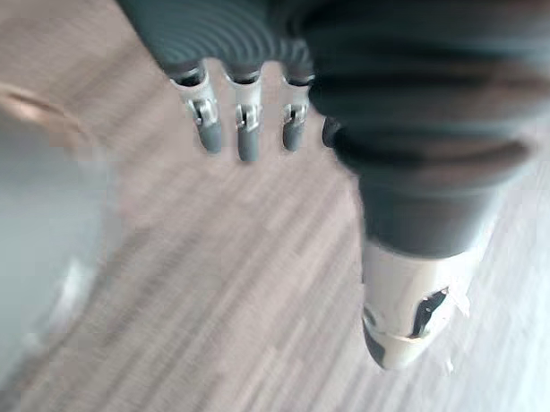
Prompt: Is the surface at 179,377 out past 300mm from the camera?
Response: yes

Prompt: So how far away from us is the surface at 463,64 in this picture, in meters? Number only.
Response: 0.113

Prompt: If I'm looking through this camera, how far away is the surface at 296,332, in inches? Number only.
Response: 29.7

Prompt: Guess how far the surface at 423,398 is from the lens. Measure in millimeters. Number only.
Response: 1068

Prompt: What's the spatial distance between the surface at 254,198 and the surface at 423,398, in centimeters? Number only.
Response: 109.7

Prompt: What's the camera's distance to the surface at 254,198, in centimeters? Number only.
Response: 69.5

